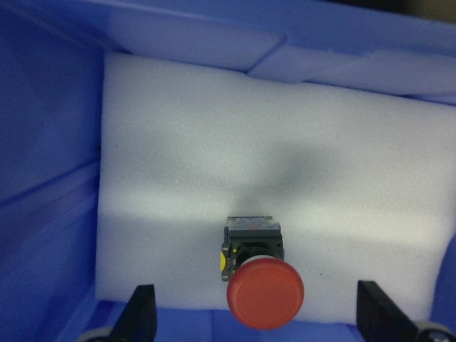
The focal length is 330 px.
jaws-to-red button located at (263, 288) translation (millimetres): 5 to the right; 1 up; 0 forward
